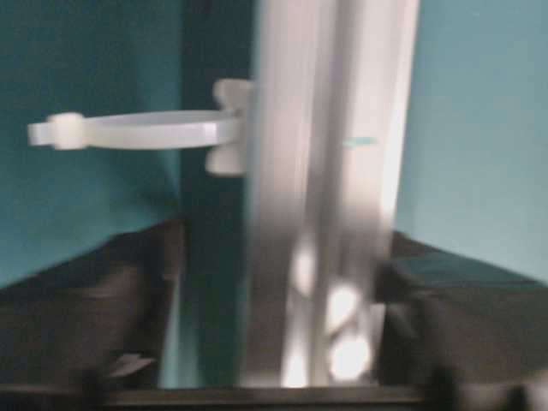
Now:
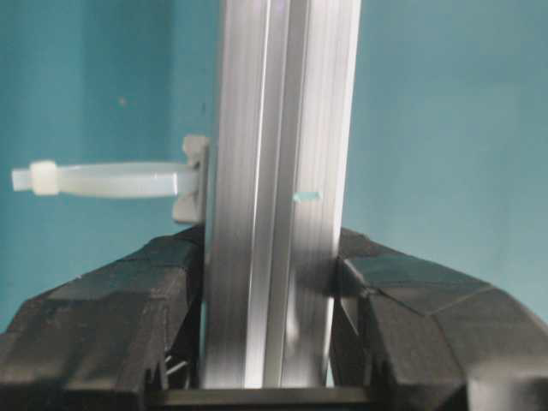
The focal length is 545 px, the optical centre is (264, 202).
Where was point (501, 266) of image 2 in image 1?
out of view
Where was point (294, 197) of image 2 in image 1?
moved
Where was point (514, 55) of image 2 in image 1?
out of view
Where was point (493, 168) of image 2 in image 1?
out of view
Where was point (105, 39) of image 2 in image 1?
out of view
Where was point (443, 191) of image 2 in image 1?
out of view
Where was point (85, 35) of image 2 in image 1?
out of view
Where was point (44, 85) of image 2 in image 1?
out of view
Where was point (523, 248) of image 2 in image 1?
out of view
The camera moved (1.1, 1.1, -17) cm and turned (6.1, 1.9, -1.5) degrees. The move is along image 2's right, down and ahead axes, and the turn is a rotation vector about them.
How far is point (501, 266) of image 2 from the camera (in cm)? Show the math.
In image 1: out of view, so can't triangulate
Estimated depth ≈ 34.4 cm
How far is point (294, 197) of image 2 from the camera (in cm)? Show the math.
In image 1: it moved, so can't triangulate
Estimated depth ≈ 11.7 cm
